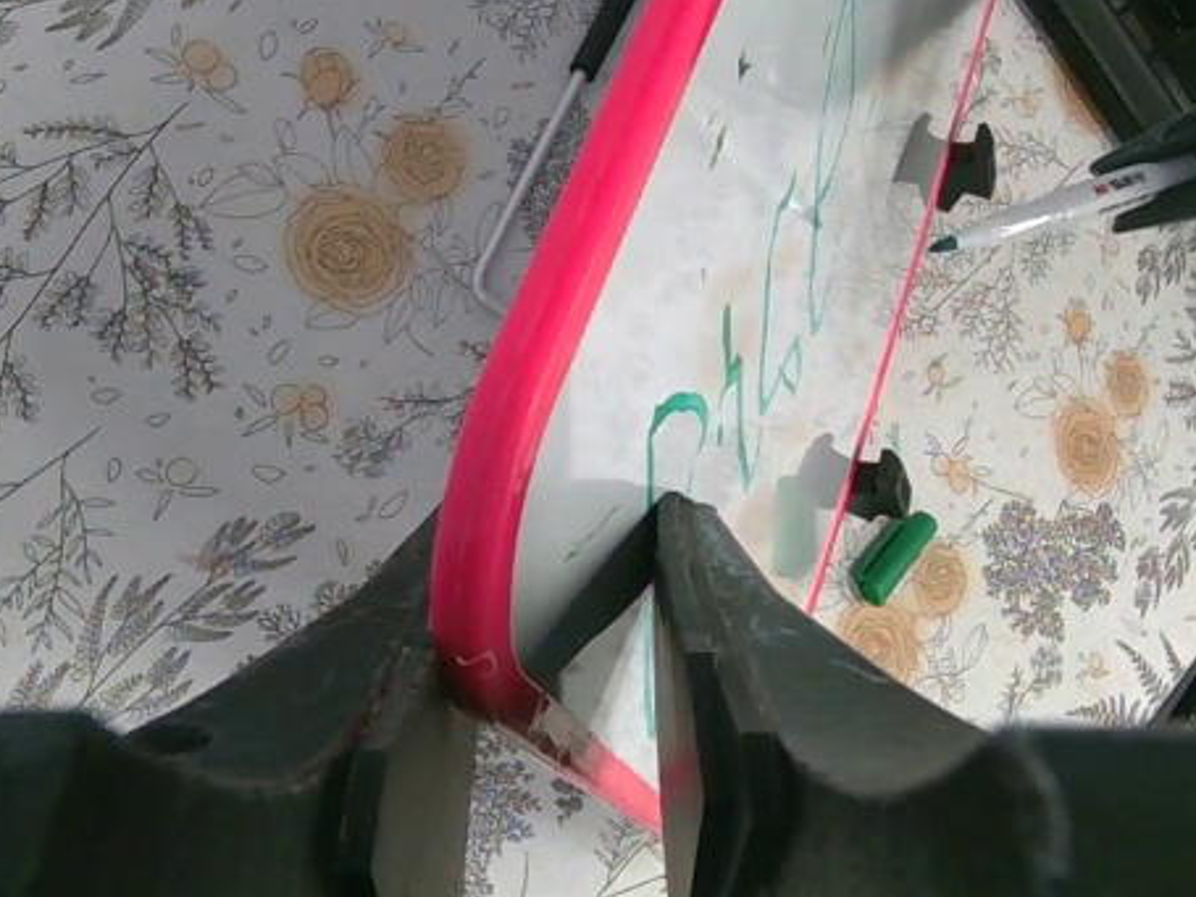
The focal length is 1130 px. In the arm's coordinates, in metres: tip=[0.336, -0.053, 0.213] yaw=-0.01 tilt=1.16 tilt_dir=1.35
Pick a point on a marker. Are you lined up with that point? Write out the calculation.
Marker: pixel (1121, 190)
Going straight down, the gripper lands at: (580, 528)
Error right in the image ≈ 0.175 m
Error up in the image ≈ 0.100 m
Image right, in the arm's axes = (cos(yaw), sin(yaw)) = (cos(-0.01), sin(-0.01)) = (1.000, -0.010)
Image up, in the arm's axes = (-sin(yaw), cos(yaw)) = (0.010, 1.000)
Move = error right × image right + error up × image up = 0.175 × (1.000, -0.010) + 0.100 × (0.010, 1.000) = (0.176, 0.098) m
Target = tip + move = (0.336, -0.053) + (0.176, 0.098) = (0.512, 0.045) m
Distance to move = √(0.176² + 0.098²) = 0.201 m
Lined up (within 0.02 m)? 0.201 ≥ 0.02, so no
